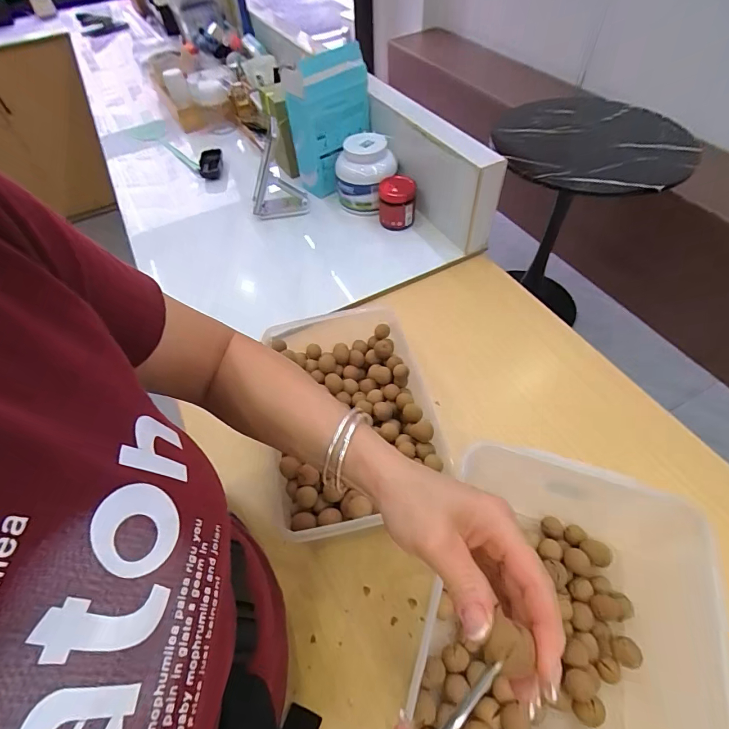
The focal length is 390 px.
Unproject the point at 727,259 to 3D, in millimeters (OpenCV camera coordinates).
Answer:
(1335, -388, 1452)

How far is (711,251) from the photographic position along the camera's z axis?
1.490 m

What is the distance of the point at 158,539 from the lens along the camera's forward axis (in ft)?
0.617

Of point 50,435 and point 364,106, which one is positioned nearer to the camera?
point 50,435

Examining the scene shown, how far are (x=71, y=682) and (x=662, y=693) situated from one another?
0.473 meters

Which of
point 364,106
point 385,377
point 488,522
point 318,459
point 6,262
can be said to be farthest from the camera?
point 364,106

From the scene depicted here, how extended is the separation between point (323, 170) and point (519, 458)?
67.9cm

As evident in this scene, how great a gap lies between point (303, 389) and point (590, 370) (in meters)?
0.484

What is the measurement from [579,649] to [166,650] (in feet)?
1.215

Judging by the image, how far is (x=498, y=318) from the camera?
2.184ft

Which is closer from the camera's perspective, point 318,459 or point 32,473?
point 32,473

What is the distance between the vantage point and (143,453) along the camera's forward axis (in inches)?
7.81

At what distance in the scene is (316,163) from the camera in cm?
79.3

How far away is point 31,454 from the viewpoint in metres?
0.159

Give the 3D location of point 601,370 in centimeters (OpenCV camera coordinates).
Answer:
(35.9, 1.0, 59.7)

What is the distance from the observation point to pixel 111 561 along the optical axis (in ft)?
0.556

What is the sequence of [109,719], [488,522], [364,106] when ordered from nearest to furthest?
[109,719] < [488,522] < [364,106]

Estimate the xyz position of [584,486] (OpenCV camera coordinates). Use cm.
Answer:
(21.2, 11.8, 38.0)

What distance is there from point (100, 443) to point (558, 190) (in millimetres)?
1219

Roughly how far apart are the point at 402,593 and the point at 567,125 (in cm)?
139.1

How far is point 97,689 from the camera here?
151 millimetres

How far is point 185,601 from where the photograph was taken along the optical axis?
192 millimetres

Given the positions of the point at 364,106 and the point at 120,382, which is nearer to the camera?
the point at 120,382
